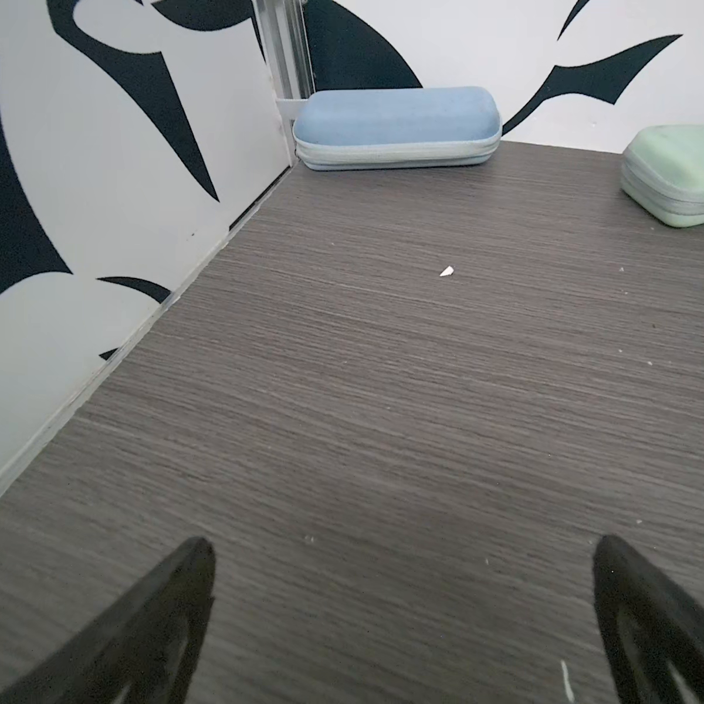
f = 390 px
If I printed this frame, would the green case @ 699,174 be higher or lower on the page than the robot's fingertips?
Higher.
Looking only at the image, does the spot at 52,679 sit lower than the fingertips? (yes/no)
Yes.
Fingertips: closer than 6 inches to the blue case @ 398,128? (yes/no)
No.
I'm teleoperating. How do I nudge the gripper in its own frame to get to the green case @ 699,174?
8.3 inches to the right / 2.5 inches up / 8.6 inches forward.
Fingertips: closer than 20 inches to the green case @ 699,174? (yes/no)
Yes.
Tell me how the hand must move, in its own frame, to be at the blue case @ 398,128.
0.5 inches to the right / 3.5 inches up / 12.8 inches forward.
